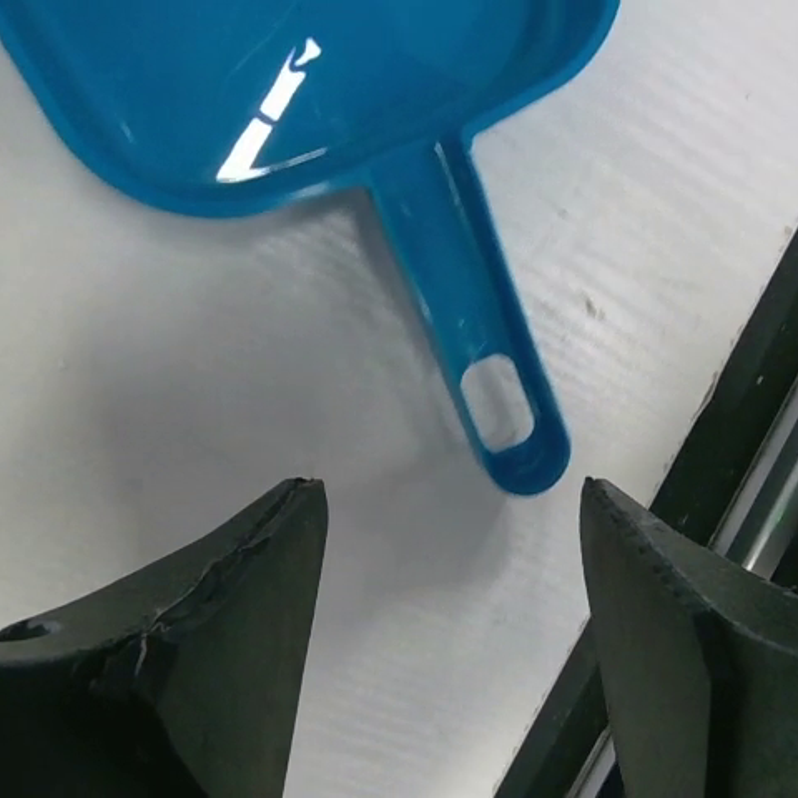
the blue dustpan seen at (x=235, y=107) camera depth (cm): 13.4
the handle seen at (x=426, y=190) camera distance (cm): 13.3
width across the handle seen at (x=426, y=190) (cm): 1.8
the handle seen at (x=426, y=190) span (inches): 2.8
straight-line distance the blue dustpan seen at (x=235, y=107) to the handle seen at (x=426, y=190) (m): 0.040
